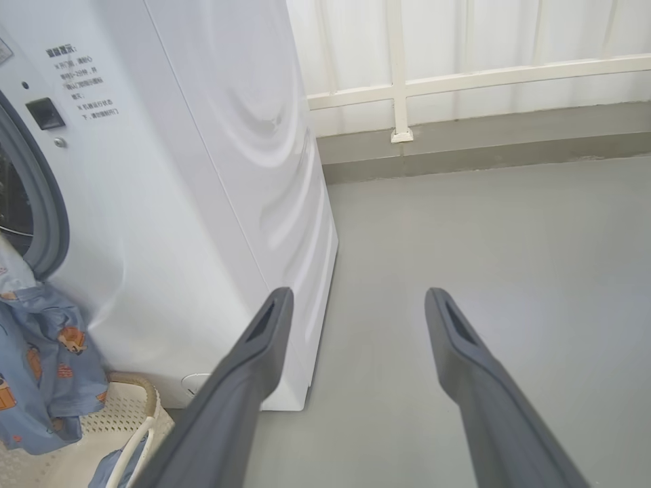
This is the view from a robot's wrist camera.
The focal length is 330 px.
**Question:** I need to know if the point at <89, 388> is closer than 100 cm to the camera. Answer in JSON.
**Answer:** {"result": true}

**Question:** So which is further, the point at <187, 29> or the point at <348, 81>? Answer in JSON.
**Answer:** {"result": "point at <348, 81>"}

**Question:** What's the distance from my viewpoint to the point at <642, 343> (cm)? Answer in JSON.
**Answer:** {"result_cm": 45}

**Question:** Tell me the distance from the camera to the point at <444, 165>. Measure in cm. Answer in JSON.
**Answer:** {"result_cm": 96}

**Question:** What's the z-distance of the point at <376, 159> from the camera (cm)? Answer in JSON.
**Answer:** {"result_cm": 99}

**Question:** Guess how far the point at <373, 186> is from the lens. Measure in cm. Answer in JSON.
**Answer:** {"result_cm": 101}

